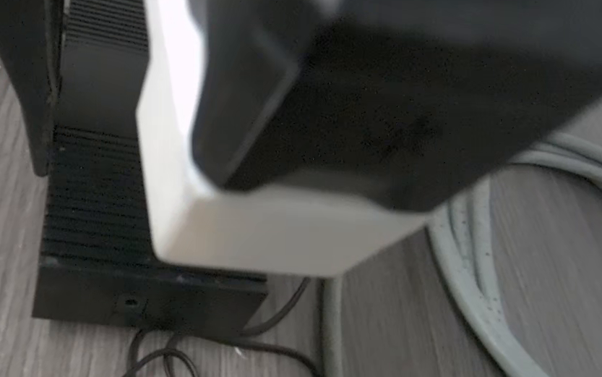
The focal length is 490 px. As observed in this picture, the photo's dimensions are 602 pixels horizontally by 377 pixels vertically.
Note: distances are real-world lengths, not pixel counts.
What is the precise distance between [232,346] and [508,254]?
0.158 m

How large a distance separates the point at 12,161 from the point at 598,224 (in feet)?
1.006

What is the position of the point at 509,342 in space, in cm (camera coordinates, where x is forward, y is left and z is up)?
(21.2, -7.3, -5.6)

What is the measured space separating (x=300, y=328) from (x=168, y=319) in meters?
0.061

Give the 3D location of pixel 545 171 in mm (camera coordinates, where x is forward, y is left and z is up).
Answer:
(333, -127, 6)

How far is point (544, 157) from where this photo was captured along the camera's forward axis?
32.4 centimetres

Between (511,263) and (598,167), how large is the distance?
0.314ft

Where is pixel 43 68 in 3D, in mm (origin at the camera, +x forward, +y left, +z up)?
(116, 65, 30)

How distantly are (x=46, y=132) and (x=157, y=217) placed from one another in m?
0.092

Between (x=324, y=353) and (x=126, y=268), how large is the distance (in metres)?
0.090

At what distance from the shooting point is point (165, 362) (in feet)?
0.490

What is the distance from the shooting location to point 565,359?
25.0 cm

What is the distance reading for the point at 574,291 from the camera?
11.07 inches

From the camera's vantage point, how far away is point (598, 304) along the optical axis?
0.285 m

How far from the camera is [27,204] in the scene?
154 mm

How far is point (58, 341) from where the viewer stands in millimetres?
134

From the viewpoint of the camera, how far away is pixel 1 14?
0.101 meters

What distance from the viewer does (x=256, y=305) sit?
144mm
